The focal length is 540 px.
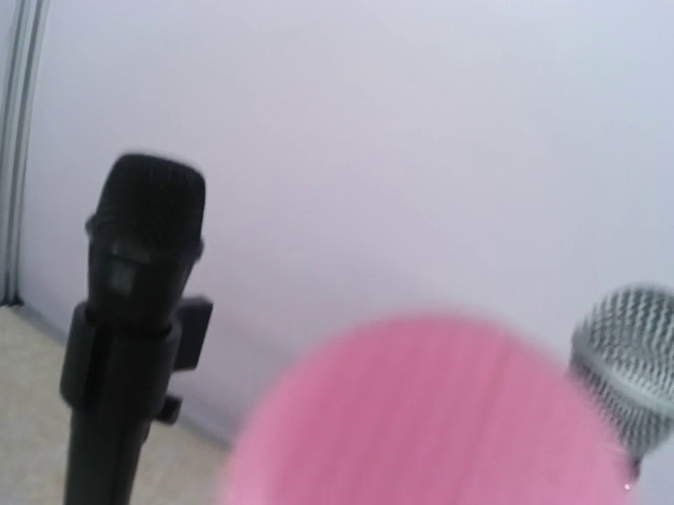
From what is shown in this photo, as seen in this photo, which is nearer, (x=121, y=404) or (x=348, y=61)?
(x=121, y=404)

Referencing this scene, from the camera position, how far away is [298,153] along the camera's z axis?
519 mm

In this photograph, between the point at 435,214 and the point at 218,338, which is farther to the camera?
the point at 218,338

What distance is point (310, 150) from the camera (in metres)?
0.51

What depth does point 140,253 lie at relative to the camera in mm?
196

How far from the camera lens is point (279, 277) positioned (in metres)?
0.56

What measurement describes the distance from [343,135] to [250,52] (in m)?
0.13

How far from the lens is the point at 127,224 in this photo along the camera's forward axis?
19.6 cm

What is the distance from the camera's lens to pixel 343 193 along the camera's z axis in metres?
0.51

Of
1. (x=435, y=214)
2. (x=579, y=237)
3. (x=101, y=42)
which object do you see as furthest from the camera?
(x=101, y=42)

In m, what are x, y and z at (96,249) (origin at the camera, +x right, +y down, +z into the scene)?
(-0.092, -0.001, 0.200)

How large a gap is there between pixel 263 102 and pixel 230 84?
4.3 centimetres

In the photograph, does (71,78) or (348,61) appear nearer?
(348,61)

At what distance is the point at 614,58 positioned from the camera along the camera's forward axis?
395 mm

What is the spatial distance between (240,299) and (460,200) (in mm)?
265

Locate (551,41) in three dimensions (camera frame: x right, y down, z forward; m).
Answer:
(0.182, -0.175, 0.410)

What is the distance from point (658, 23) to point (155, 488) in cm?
64.8

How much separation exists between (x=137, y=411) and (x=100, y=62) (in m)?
0.50

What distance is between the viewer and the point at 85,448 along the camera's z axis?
0.22 meters

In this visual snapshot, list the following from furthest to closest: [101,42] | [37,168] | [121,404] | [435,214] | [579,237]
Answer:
[37,168] > [101,42] > [435,214] > [579,237] > [121,404]

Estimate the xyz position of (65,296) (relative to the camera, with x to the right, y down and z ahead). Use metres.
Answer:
(-0.372, 0.061, 0.705)

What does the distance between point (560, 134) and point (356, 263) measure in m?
0.23

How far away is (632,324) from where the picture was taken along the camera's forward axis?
0.498 ft
